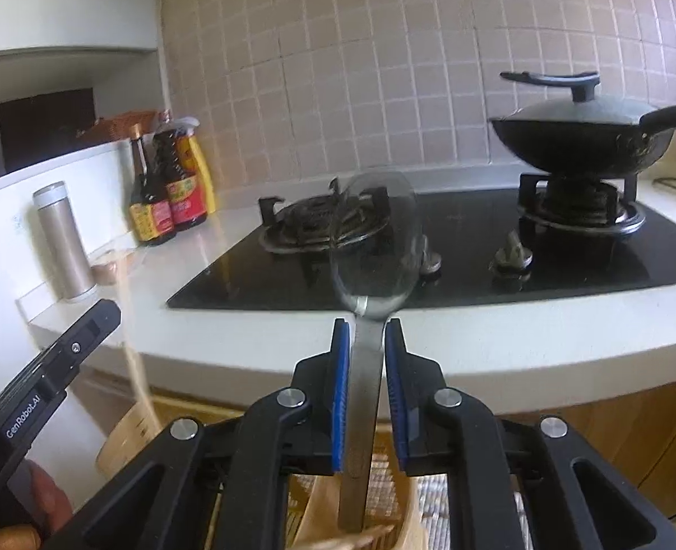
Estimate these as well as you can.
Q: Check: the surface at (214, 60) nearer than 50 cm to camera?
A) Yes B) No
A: B)
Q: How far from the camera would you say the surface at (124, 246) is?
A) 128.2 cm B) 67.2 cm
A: B)
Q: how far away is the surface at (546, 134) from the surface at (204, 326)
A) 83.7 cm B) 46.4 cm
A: B)
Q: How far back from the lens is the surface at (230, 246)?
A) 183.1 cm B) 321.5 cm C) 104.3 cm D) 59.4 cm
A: D)
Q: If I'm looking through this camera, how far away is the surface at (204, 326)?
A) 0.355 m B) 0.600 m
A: A)
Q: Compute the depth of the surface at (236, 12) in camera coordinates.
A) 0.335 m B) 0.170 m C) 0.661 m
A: C)
